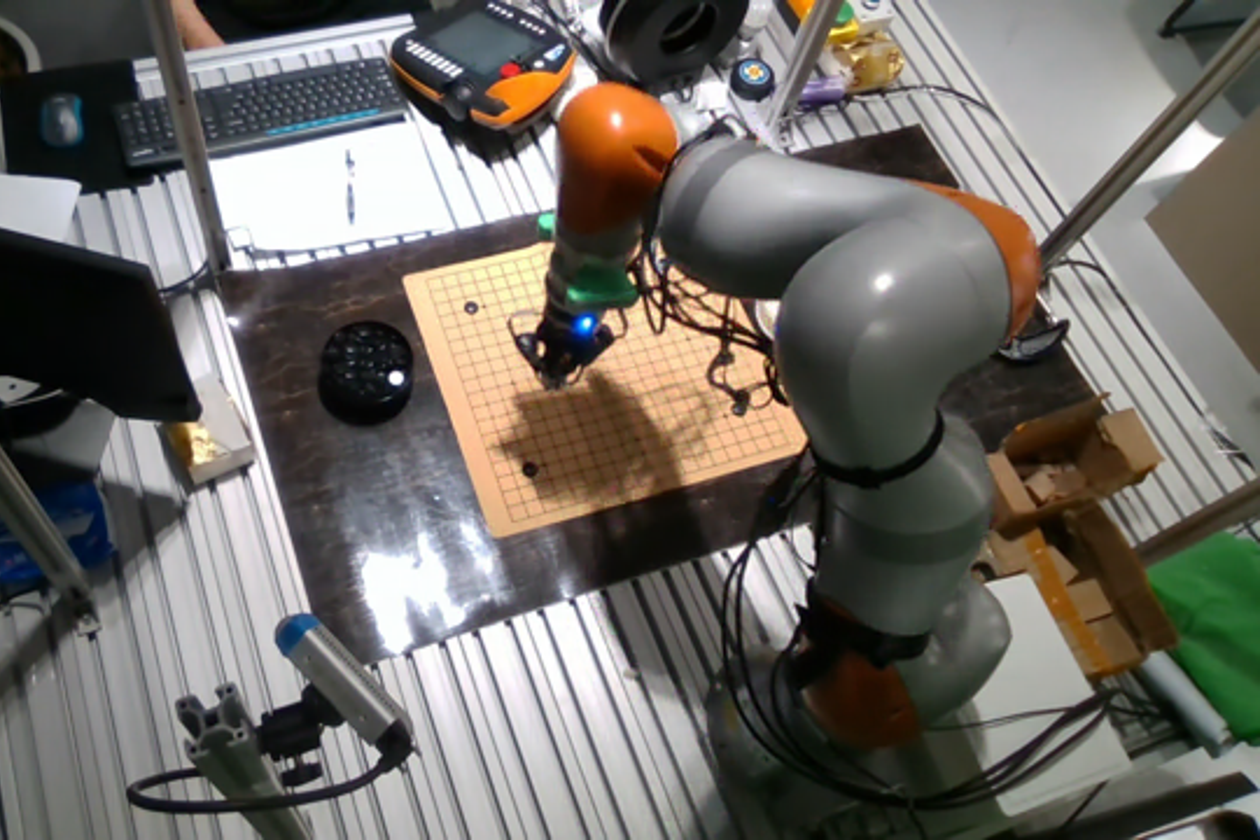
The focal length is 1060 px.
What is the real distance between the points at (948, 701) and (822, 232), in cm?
43.6
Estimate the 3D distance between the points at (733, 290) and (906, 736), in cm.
43.2
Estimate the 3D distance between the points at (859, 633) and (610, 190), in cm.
49.0
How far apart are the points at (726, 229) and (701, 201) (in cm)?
4.0
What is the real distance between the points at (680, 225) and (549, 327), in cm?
36.7
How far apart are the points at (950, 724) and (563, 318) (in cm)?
60.2
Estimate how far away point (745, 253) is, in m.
0.904
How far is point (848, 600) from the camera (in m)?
0.930
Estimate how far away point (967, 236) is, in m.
0.773
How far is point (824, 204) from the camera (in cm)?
87.5
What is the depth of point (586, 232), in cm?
113.9
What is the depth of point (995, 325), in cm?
78.1
